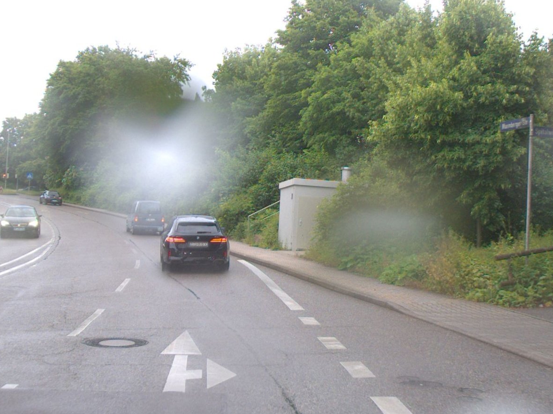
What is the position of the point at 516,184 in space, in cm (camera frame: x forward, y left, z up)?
(1926, -611, 54)

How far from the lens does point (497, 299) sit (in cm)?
1424

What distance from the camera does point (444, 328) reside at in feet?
37.0

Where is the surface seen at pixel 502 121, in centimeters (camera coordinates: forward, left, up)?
(1759, -523, 189)

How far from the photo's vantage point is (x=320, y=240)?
25904mm

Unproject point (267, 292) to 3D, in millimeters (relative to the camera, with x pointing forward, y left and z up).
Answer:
(16377, 194, -1765)

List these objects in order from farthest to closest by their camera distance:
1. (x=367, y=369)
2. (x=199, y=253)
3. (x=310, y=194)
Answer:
(x=310, y=194) → (x=199, y=253) → (x=367, y=369)

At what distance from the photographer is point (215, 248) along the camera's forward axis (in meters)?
20.2

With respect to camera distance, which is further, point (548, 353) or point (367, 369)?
point (548, 353)

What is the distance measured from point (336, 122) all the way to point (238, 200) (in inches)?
252

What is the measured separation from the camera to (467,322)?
38.2ft

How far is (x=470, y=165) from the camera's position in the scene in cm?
1804

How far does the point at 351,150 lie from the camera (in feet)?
124

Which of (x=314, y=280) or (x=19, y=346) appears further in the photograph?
(x=314, y=280)

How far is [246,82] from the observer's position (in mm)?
56372

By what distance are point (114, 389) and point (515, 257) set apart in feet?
33.2

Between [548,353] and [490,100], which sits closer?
[548,353]

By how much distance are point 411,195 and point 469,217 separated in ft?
7.19

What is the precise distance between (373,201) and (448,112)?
26.5 ft

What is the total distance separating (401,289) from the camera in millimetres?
16081

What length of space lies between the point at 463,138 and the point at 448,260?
354 centimetres

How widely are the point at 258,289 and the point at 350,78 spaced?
1021 inches

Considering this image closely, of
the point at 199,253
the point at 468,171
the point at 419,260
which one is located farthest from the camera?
the point at 199,253
